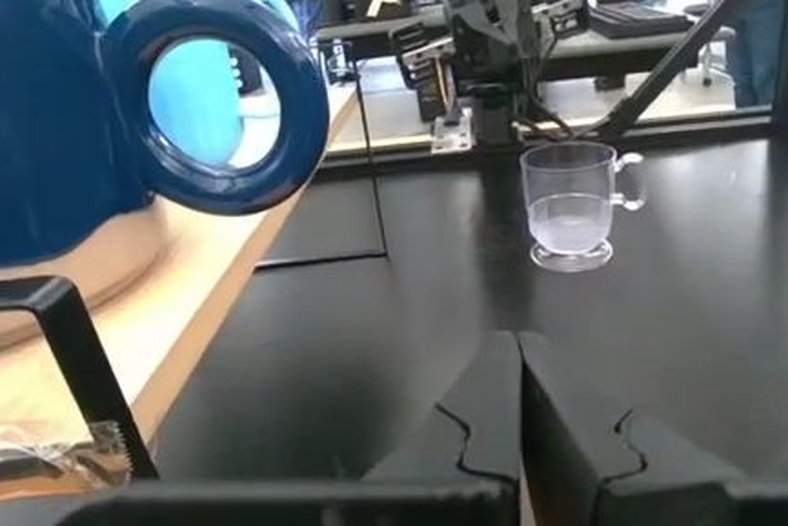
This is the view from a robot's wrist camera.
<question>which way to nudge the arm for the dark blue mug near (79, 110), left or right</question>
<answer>Left.</answer>
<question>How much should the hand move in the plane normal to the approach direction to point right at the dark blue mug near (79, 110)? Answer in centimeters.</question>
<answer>11.0 centimeters left, 4.0 centimeters up.</answer>
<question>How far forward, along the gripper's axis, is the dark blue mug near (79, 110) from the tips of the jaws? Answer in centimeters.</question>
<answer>~5.8 centimeters.</answer>
